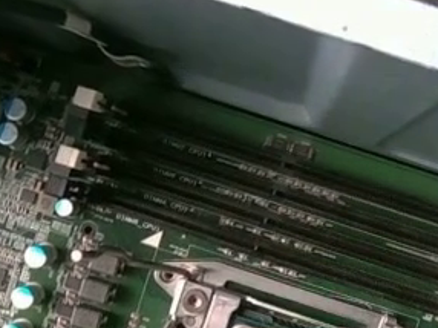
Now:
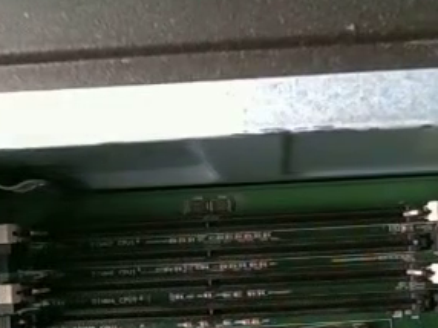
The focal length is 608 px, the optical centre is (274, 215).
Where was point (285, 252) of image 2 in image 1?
[346, 218]
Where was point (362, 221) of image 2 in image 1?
[429, 217]
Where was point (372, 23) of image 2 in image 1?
out of view
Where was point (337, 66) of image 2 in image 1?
out of view
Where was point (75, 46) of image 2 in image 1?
out of view
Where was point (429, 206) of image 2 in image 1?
out of view
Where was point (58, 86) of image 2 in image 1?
out of view
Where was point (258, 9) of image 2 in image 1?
out of view
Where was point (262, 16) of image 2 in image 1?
out of view
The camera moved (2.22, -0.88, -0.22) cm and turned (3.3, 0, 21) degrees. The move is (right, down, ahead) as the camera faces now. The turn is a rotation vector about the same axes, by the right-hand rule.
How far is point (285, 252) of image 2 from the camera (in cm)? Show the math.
Same point in image 1: (346, 218)
Lens distortion: small
Without the rotation = (346, 218) rotated by (-3.3, 0, -21) degrees = (349, 226)
Disparity in x = 349 − 285 = 64 px
Pixels from centre = 349 − 274 = 75 px
Depth = (focal length × move right − pixels from centre × move ahead) ÷ disparity = (608 × 2.22 − 75 × (-0.22)) ÷ 64 = (1349.76 − (-16.5)) ÷ 64 = 1366.26 ÷ 64 = 21.3 cm
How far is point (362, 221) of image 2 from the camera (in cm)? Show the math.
Same point in image 1: (429, 217)
Lens distortion: small
Without the rotation = (429, 217) rotated by (-3.3, 0, -21) degrees = (426, 196)
Disparity in x = 426 − 362 = 64 px
Pixels from centre = 426 − 274 = 152 px
Depth = (focal length × move right − pixels from centre × move ahead) ÷ disparity = (608 × 2.22 − 152 × (-0.22)) ÷ 64 = (1349.76 − (-33.44)) ÷ 64 = 1383.2 ÷ 64 = 21.6 cm
